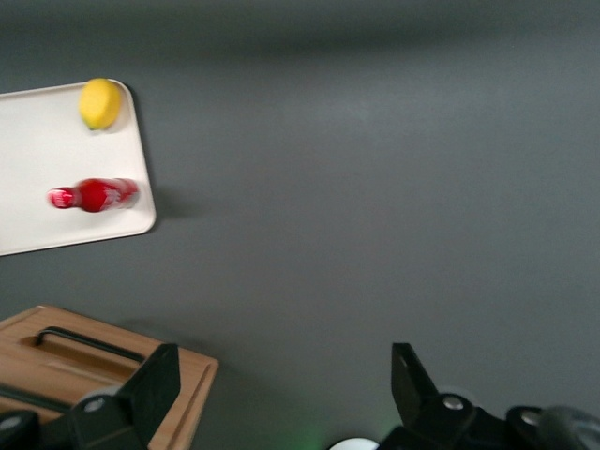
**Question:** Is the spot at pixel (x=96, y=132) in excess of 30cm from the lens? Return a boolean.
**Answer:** true

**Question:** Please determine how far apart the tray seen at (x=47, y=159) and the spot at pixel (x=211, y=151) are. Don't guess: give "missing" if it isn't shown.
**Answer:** 28.3cm

